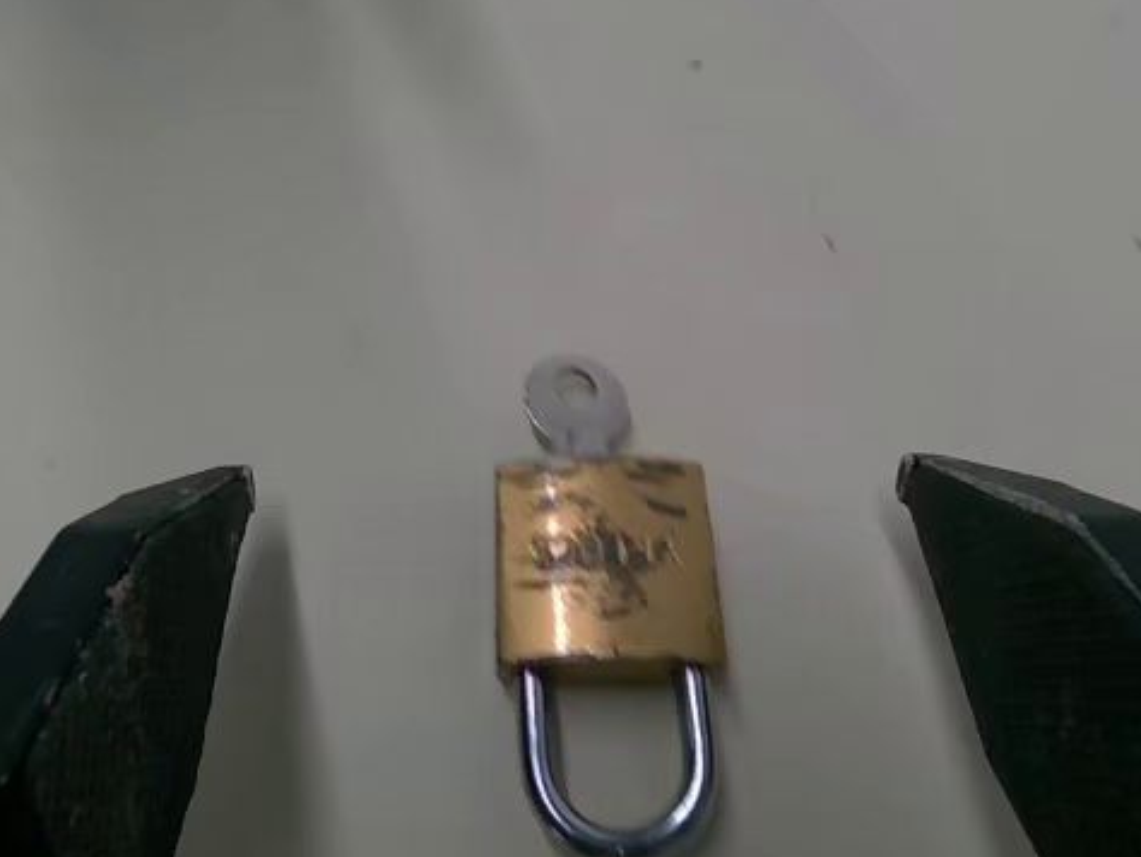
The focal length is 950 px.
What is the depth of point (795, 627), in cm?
10.4
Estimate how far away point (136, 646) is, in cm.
7.1
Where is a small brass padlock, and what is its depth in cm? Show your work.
Pixel: (607, 574)
Endpoints: (499, 612), (720, 612)
Size in pixels = 720 - 499 = 221 px
Real size ≈ 2.3 cm
Distance = focal length * real size / size in pixels = 950 * 2.3 / 221 = 9.9 cm
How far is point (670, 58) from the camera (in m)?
0.153
